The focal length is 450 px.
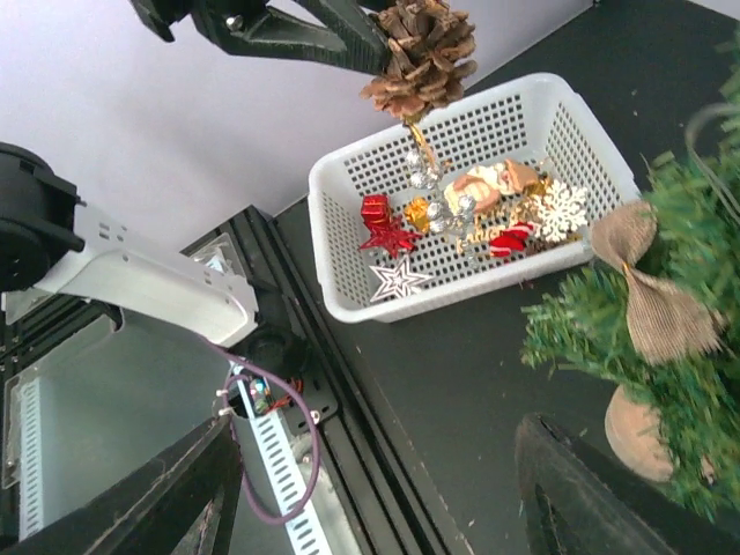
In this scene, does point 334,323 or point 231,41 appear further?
point 334,323

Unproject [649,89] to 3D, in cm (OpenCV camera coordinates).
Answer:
(39.9, -26.6, 62.9)

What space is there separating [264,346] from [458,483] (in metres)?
0.254

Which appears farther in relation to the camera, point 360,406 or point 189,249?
point 189,249

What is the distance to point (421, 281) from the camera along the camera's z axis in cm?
59.4

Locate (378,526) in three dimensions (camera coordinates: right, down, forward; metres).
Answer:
(0.014, 0.266, 0.483)

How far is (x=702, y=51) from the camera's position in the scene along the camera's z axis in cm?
63.0

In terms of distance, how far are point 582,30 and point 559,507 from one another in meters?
0.852

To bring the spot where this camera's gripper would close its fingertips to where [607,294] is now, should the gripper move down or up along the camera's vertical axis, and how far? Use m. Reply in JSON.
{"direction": "up", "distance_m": 0.025}

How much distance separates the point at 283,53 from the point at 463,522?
0.458 meters

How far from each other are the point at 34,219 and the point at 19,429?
0.618 meters

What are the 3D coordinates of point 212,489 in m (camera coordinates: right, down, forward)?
(-0.027, 0.037, 0.079)

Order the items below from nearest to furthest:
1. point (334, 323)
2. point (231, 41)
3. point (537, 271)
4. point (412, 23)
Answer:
point (412, 23), point (231, 41), point (537, 271), point (334, 323)

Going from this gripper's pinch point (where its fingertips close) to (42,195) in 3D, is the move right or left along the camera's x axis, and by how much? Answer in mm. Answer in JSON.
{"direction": "left", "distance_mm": 234}

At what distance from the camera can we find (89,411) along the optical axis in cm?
69.6

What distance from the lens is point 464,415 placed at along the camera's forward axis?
0.508 meters

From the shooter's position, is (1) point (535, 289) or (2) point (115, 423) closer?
(1) point (535, 289)

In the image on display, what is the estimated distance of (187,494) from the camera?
69 mm

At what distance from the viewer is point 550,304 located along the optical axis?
321 millimetres

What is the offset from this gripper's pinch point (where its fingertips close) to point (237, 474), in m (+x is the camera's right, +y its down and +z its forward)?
(-0.029, 0.008, -0.002)

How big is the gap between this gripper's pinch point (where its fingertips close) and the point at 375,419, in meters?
0.470

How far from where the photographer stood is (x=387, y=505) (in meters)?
0.493

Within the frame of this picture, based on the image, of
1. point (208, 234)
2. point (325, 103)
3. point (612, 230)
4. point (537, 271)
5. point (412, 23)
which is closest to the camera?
point (412, 23)

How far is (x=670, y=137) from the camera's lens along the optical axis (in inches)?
23.00

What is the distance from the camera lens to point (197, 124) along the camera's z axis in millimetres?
653

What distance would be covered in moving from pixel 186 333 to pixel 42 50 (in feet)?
1.335

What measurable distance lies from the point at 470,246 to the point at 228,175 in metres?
0.406
